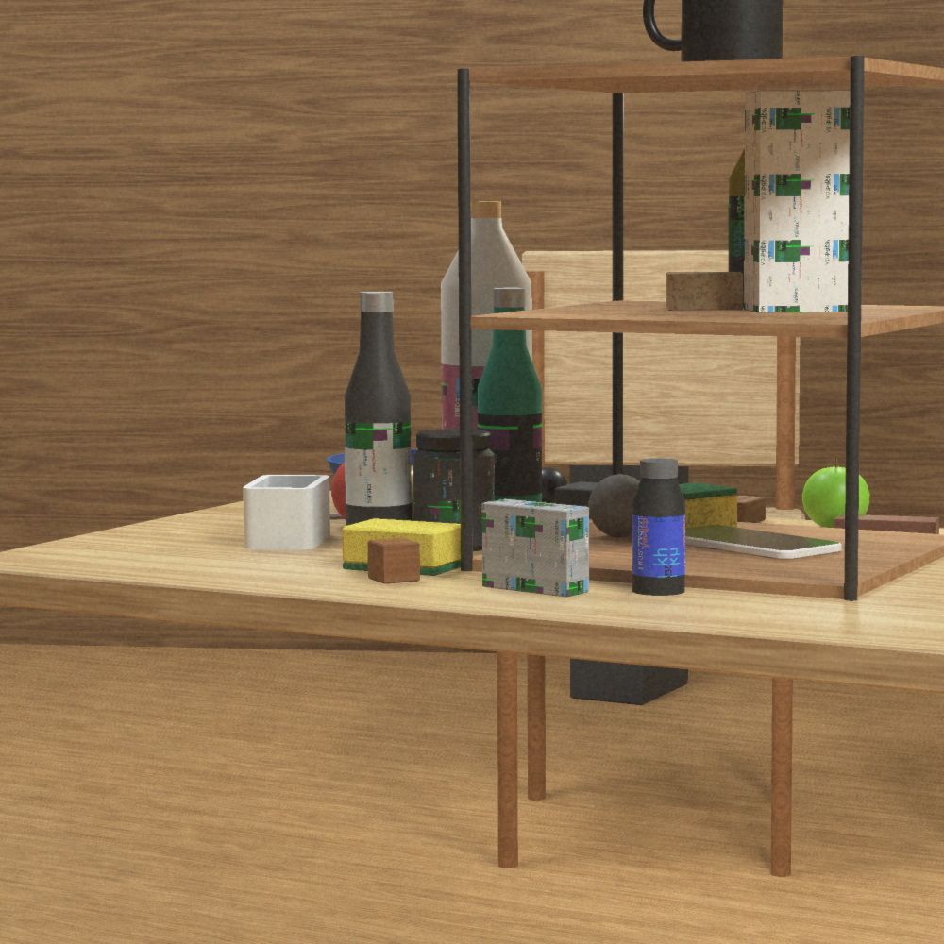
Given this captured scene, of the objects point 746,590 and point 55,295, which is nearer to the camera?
point 746,590

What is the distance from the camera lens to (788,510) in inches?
143.72

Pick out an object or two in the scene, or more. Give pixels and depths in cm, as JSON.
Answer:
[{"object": "bottle", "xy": [512, 407], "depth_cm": 223.2}]

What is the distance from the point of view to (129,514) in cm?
501.9

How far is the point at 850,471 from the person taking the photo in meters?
1.89

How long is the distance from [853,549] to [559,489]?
0.54m

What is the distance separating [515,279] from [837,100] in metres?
0.40

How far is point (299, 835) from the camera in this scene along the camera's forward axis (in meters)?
3.56

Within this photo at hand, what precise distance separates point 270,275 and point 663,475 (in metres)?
3.08

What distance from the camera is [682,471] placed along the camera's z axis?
4549 millimetres

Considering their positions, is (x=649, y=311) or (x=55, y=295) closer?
(x=649, y=311)

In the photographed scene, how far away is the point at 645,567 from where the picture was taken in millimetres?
1929

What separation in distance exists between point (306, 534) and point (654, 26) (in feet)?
1.79

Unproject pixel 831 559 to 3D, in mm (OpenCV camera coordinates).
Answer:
(304, 74, 2043)

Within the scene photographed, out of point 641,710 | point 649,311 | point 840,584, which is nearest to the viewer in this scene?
point 840,584

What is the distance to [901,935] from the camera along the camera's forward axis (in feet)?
10.06

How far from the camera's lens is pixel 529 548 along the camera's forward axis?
1941 mm

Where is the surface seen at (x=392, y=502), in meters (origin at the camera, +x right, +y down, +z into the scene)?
(-0.072, 0.028, 2.175)
